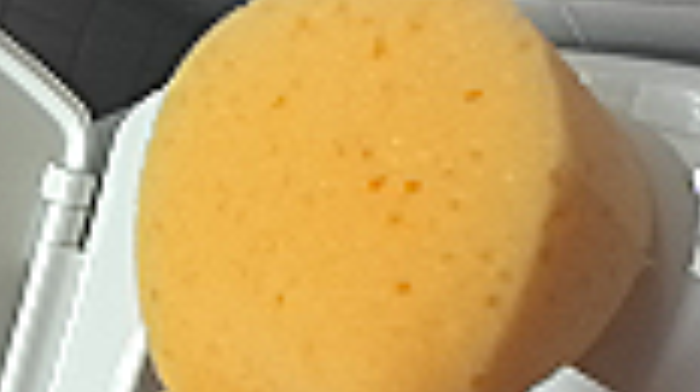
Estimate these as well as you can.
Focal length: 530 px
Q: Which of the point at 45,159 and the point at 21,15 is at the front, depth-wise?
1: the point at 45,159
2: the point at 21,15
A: 1
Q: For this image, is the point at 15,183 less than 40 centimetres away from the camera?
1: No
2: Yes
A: 2
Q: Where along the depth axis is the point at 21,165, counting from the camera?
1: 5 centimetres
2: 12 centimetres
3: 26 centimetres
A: 3
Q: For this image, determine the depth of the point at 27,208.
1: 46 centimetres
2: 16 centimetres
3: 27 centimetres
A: 3
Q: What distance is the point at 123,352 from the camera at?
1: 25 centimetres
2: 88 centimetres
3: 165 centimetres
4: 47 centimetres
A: 1
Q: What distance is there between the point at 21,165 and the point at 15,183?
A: 1 centimetre.
